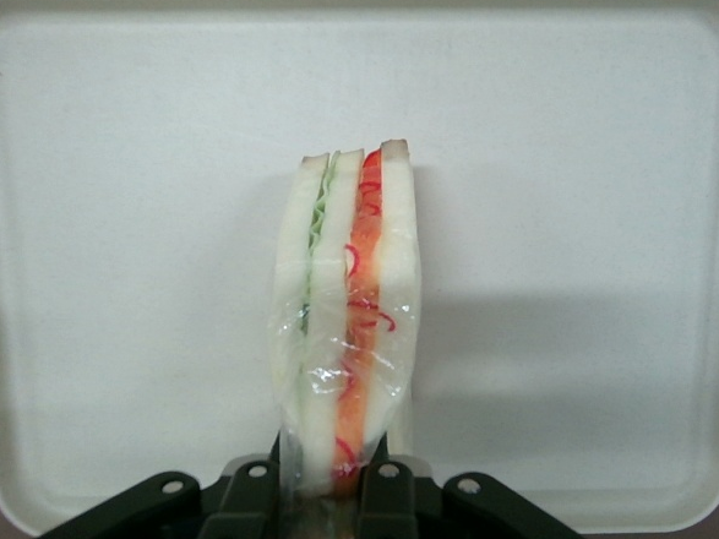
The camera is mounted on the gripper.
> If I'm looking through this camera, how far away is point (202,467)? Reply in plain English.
250 mm from the camera.
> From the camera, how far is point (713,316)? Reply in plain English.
The depth is 235 mm.
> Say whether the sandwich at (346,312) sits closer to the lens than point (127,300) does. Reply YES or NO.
YES
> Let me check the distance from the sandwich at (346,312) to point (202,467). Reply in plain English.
~171 mm
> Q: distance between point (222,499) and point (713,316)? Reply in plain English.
My estimate is 249 mm.
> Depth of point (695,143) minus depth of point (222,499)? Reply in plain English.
Roughly 118 mm farther from the camera.
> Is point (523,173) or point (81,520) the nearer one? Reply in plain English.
The nearer one is point (81,520).
